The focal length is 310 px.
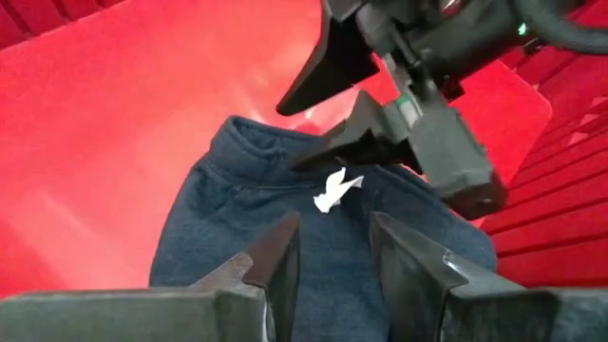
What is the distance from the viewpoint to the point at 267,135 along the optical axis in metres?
0.216

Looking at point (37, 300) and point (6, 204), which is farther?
point (6, 204)

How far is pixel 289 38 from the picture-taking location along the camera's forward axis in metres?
0.295

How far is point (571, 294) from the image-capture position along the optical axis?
35 mm

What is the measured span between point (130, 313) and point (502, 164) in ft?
1.094

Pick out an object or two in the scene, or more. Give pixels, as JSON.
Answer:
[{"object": "white tag", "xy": [334, 188]}, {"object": "navy garment", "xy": [275, 205]}]

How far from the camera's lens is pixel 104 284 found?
0.639 ft

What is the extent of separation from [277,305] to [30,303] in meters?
0.044

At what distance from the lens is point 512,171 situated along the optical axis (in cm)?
29.1

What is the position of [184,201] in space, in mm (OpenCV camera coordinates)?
(-84, 19, 211)

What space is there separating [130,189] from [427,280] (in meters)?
0.219

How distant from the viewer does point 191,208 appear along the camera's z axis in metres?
0.212

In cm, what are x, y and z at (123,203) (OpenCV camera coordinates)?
(-13.0, 2.1, 21.7)

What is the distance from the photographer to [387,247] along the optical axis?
8.8 centimetres

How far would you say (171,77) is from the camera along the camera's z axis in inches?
10.29

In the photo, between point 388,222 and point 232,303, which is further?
point 388,222

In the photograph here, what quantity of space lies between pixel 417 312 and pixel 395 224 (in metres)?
0.029

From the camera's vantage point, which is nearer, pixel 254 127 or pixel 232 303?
pixel 232 303
